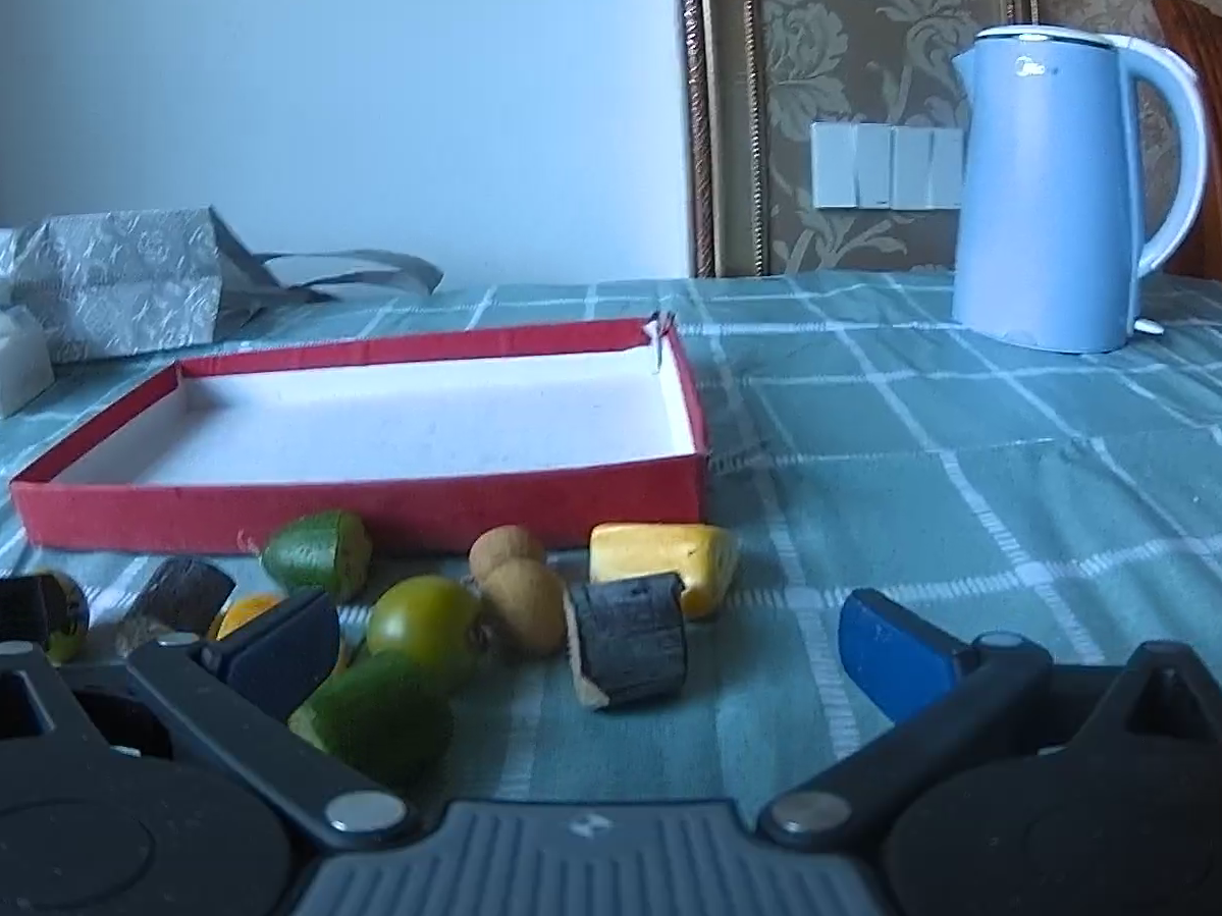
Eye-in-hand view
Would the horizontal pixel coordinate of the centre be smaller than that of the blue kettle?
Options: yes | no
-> yes
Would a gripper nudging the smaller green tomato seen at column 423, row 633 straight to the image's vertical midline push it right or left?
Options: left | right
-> right
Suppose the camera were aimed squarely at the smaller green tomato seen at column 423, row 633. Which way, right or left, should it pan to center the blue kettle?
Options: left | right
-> right
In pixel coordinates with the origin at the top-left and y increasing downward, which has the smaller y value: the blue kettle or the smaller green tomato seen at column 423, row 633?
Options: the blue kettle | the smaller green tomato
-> the blue kettle
